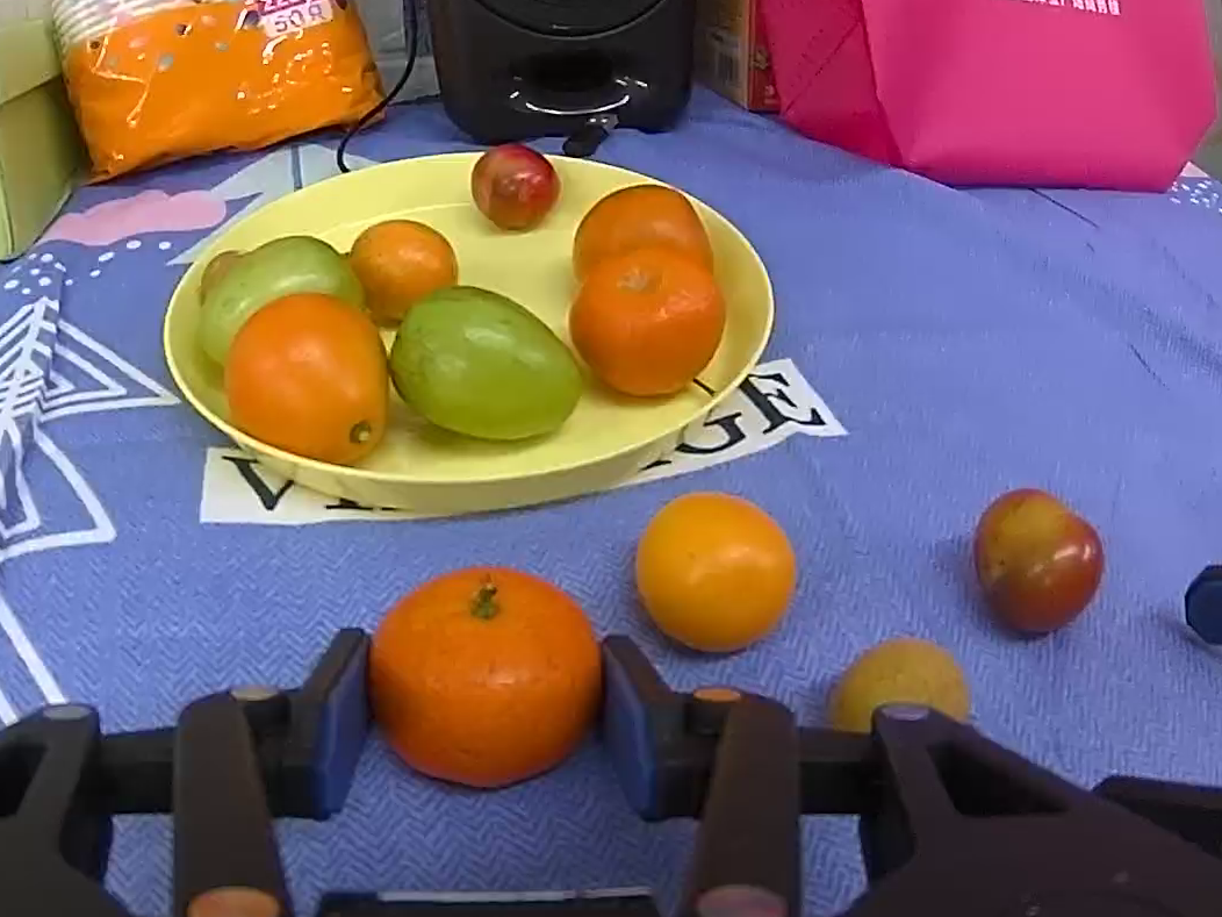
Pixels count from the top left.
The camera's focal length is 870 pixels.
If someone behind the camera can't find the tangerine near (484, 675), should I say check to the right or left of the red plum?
left
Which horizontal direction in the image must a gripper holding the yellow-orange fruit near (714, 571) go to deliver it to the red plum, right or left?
right
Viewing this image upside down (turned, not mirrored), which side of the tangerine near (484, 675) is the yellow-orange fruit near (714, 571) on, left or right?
left
